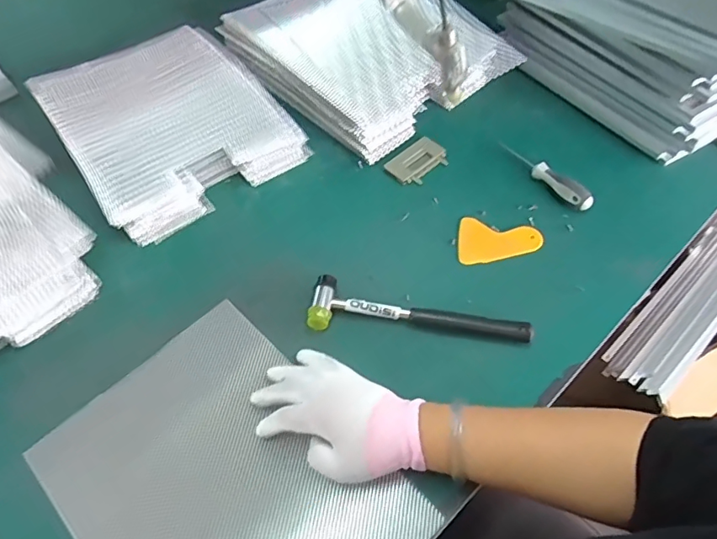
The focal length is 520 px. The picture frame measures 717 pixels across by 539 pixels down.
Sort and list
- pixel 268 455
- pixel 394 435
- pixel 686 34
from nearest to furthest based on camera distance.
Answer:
pixel 394 435, pixel 268 455, pixel 686 34

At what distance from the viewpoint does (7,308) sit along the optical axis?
0.560m

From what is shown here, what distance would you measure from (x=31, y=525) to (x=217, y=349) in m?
0.240

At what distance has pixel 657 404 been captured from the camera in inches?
28.74

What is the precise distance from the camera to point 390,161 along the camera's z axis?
716 millimetres

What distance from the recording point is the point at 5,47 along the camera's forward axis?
1004mm

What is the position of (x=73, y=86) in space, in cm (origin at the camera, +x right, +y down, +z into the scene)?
(-39.8, -25.6, 73.0)

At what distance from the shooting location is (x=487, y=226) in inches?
26.12

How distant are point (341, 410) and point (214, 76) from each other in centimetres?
52.6

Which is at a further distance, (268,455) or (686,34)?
(686,34)

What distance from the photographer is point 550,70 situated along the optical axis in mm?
784

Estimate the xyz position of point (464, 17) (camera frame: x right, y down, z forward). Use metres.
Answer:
(0.150, -0.355, 0.736)

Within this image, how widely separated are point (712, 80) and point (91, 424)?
797 mm

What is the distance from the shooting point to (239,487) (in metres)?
0.511

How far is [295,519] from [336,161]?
0.459m

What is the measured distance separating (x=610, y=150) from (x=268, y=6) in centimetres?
56.5

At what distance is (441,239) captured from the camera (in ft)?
2.173

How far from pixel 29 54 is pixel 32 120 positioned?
1.280ft

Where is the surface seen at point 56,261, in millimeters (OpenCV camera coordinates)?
(-337, -9, 583)

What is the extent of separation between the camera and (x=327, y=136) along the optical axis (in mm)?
754

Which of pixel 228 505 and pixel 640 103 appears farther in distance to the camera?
pixel 640 103

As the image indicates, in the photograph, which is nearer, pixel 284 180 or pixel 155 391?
pixel 155 391

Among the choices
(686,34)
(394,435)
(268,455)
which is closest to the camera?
(394,435)
